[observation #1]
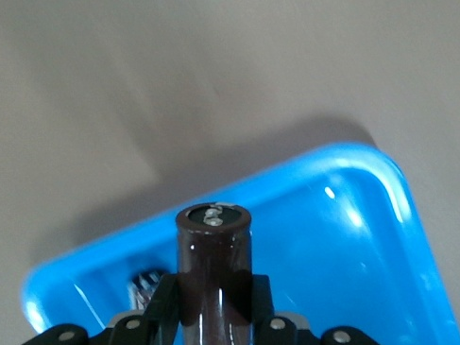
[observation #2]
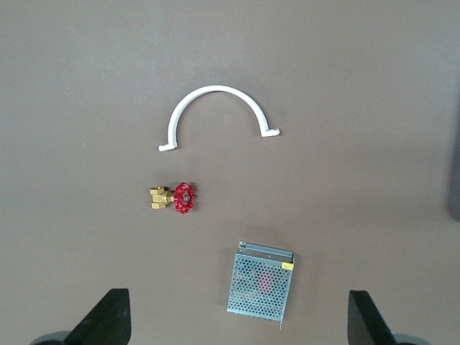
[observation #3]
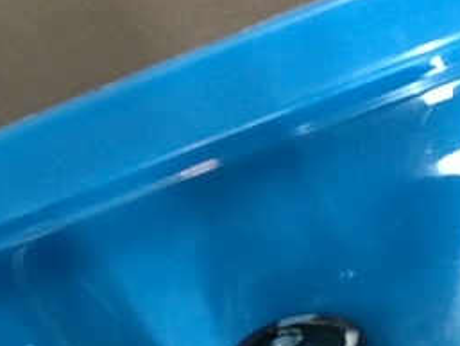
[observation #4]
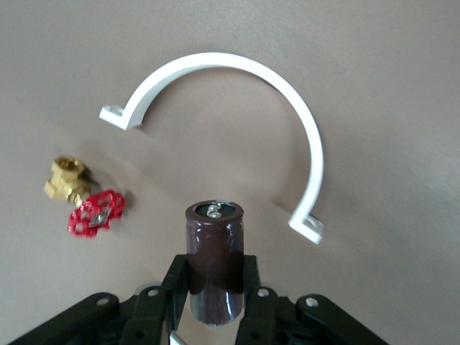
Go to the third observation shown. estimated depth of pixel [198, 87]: 4.4 inches
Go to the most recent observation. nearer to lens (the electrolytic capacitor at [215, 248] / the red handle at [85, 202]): the electrolytic capacitor
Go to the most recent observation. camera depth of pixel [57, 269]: 12.5 inches
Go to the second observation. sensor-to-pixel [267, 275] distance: 24.6 inches
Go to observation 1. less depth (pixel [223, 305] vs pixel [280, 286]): pixel [223, 305]
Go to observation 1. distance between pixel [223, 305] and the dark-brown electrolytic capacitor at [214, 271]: 0.6 inches
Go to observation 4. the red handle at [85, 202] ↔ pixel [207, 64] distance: 5.7 inches
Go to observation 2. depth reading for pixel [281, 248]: 25.5 inches
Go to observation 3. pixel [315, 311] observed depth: 6.0 inches
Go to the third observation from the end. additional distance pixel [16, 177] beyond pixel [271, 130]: 4.6 inches
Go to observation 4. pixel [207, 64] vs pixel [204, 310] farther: pixel [207, 64]
